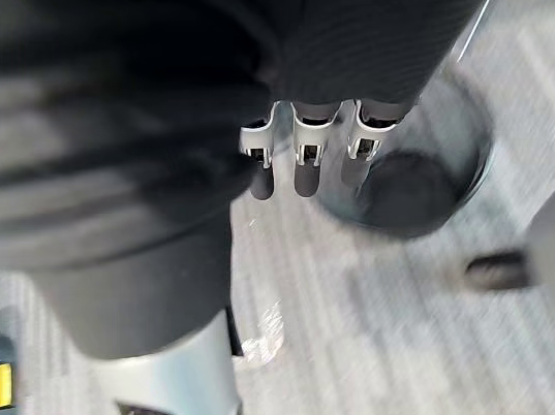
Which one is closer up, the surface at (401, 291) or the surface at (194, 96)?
surface at (194, 96)
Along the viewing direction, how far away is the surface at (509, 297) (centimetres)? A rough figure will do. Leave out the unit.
47
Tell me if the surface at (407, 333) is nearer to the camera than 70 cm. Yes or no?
yes
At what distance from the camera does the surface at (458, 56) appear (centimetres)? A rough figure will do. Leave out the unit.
56
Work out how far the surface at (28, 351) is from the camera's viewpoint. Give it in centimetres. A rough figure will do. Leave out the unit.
103
